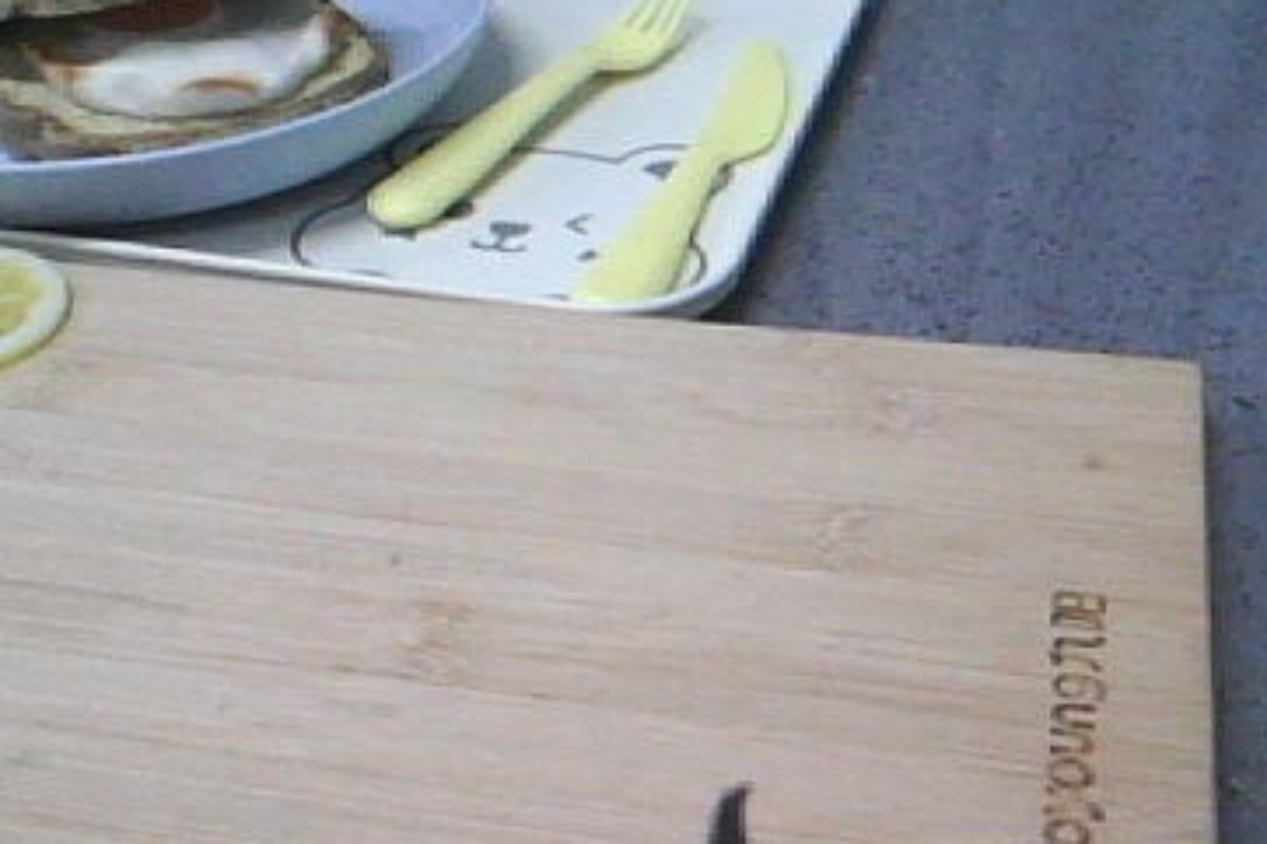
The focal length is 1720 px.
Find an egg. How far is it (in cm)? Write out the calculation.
Position in the image: (225, 50)
Edge pixels: (56, 87), (335, 22)
Apparent size = sqrt((335 - 56)^2 + (87 - 22)^2) = 286 px
Actual size ≈ 7.9 cm
Distance = focal length * actual size / apparent size = 1720 * 7.9 / 286 = 47.5 cm
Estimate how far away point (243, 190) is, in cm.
45.7
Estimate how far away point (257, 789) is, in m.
0.297
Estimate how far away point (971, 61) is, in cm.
55.3
